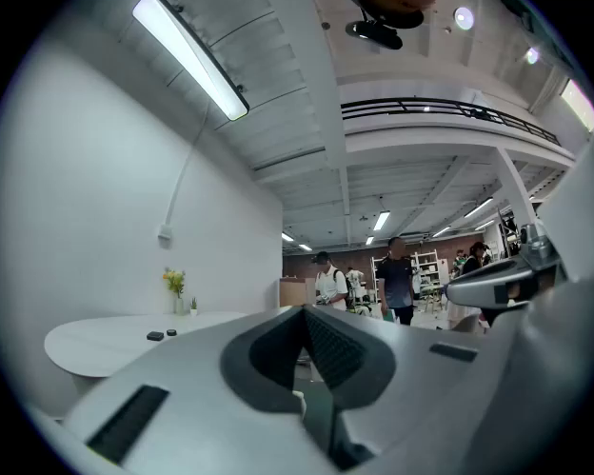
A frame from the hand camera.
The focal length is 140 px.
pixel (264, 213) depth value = 7.1 ft
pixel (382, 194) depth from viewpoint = 8.6 ft
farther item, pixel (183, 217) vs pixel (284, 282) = Pixel (284, 282)
